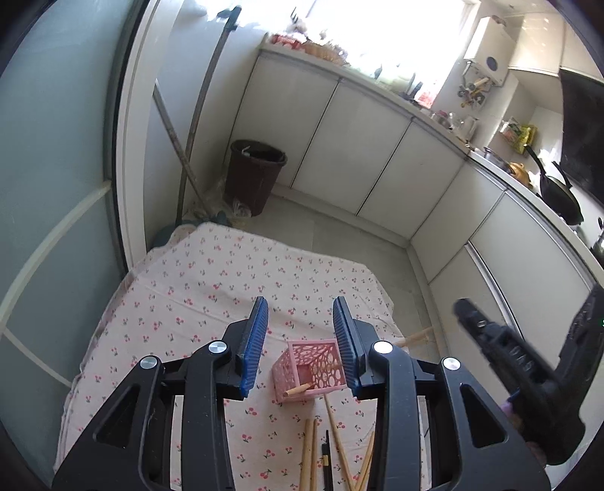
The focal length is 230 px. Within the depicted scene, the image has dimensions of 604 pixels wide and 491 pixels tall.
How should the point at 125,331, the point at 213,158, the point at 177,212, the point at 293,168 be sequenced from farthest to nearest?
the point at 293,168
the point at 213,158
the point at 177,212
the point at 125,331

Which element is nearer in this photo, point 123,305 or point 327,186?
point 123,305

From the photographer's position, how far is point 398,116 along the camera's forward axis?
940 mm

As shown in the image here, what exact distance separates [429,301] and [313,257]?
830mm

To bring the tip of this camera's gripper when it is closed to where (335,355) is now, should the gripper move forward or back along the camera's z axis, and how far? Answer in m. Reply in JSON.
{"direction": "forward", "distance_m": 0.174}

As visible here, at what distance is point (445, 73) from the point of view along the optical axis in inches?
43.31

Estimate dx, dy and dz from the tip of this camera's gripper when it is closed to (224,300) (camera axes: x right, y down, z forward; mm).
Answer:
(-145, 64, 280)

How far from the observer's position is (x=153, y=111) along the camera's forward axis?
36.6 cm

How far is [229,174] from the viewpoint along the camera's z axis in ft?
3.142

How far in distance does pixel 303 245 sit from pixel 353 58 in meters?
1.350

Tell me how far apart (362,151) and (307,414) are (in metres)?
1.116

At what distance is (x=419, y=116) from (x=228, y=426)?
131.6 cm

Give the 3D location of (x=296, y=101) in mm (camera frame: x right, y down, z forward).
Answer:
(-25, -684, 948)

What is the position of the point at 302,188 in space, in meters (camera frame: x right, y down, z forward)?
(0.004, -0.317, 1.245)

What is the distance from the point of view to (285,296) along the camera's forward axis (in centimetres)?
46.9

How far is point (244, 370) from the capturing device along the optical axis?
0.225 feet

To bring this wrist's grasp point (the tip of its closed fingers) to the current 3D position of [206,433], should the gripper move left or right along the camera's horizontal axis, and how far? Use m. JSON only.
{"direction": "left", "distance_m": 0.024}

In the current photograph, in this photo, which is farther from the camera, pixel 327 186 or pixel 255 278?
pixel 327 186

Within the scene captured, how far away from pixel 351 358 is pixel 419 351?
99.5 cm

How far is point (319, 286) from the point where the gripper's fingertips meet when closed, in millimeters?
406

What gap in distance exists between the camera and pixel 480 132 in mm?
1175

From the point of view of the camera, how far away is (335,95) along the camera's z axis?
916 millimetres

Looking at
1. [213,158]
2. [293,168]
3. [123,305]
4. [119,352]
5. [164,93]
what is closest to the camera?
[119,352]

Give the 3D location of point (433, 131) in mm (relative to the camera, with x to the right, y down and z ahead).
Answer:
(673, -594, 953)

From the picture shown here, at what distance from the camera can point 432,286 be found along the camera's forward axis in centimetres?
105.3

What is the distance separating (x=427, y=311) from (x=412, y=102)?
48.98 inches

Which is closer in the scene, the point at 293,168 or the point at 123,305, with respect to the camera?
the point at 123,305
